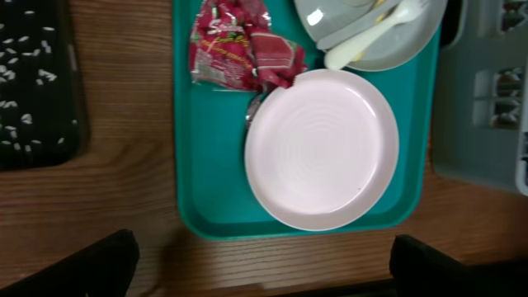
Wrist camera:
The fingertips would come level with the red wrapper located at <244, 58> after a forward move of 208mm.
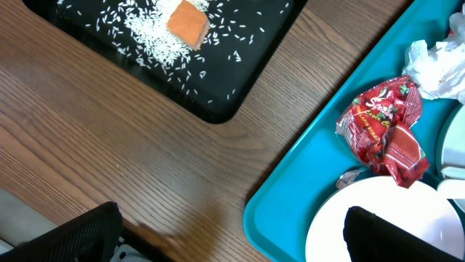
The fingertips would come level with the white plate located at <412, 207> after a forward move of 149mm.
